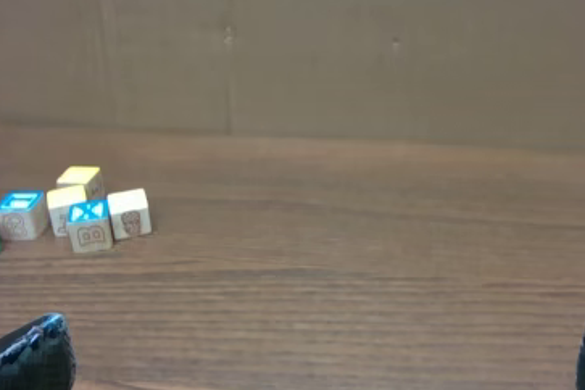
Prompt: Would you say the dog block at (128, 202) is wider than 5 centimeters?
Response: nope

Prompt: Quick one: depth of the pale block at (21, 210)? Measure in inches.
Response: 16.8 inches

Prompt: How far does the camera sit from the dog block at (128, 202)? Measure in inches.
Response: 17.4 inches

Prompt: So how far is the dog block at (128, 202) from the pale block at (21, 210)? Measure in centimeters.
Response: 8.4 centimeters

